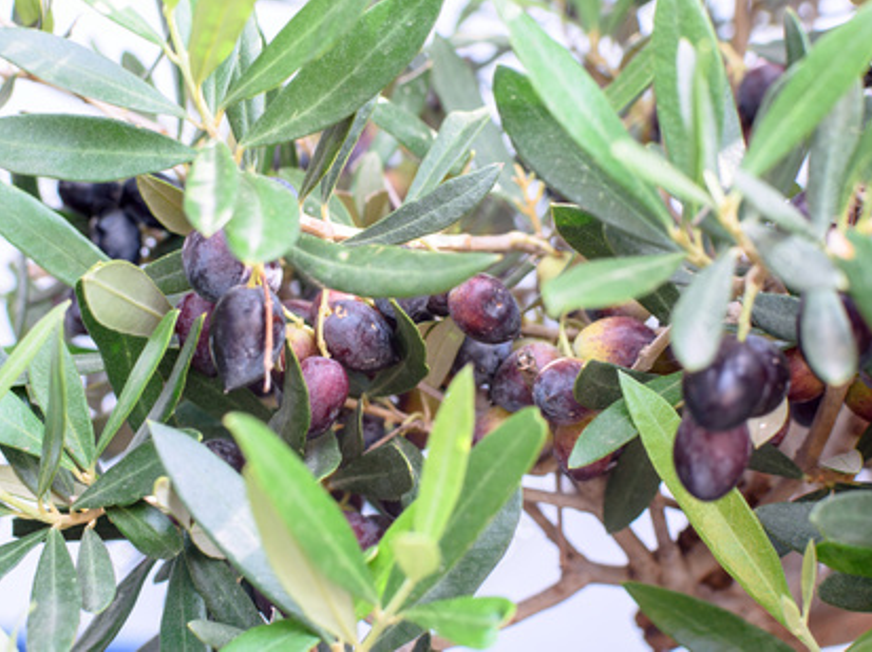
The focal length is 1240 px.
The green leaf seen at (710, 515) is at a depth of 26.3 cm.
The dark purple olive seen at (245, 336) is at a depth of 25.5 cm.
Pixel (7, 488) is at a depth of 28.9 cm.
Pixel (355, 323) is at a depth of 29.0 cm.
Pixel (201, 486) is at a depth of 23.5 cm.
